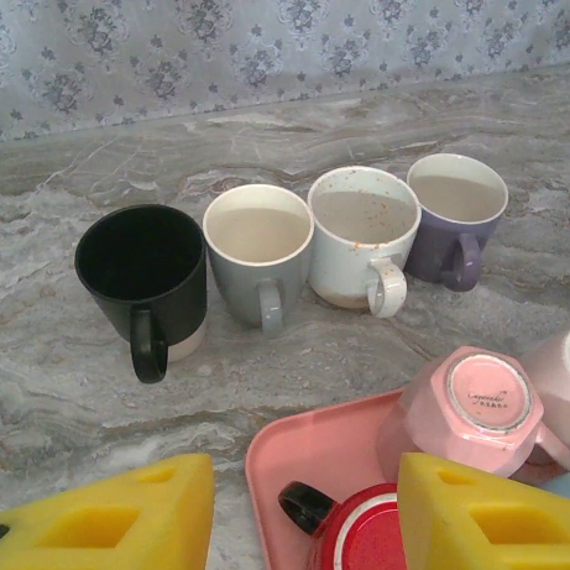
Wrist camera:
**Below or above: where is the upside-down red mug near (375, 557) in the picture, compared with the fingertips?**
below

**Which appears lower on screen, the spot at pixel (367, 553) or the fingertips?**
the spot at pixel (367, 553)

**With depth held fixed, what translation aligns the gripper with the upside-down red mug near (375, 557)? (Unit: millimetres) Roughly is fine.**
36 mm right and 149 mm down

